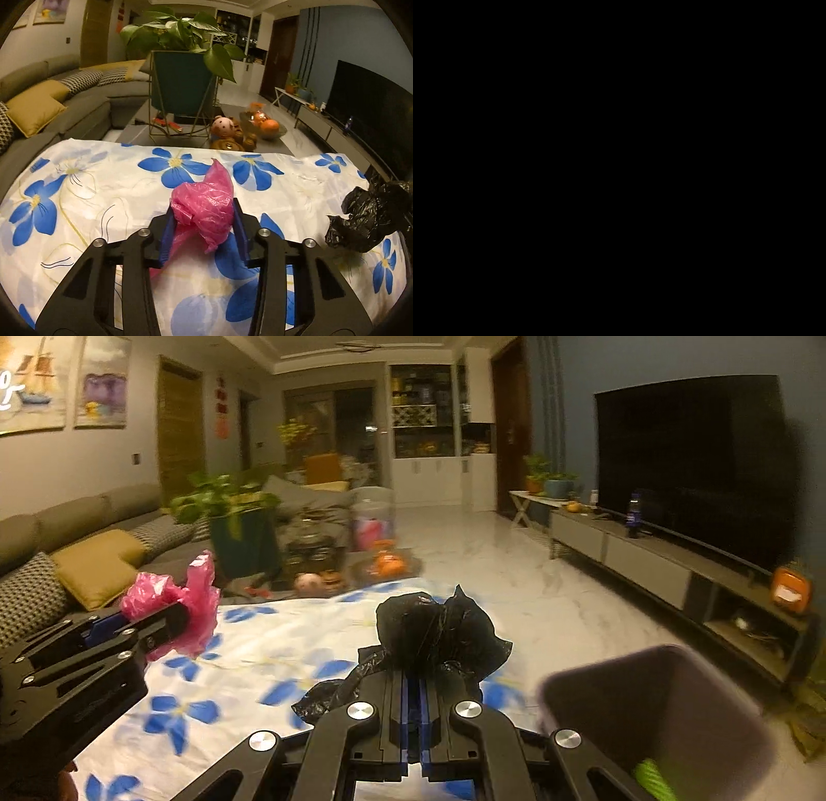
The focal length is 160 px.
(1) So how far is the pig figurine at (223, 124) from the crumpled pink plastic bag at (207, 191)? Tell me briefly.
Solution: approx 41.8 centimeters
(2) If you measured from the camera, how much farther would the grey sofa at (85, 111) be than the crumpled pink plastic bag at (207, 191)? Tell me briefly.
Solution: About 67.1 centimeters.
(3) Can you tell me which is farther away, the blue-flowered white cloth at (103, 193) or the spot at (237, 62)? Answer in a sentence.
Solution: The spot at (237, 62) is farther.
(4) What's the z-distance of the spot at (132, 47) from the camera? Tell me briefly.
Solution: Roughly 21.6 centimeters.
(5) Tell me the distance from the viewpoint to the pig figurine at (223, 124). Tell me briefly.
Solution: Roughly 49.3 centimeters from the viewpoint.
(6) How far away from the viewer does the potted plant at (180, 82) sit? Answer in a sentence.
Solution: It's roughly 31.5 centimeters from the lens.
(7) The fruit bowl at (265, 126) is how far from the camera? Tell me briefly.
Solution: About 61.0 centimeters from the camera.
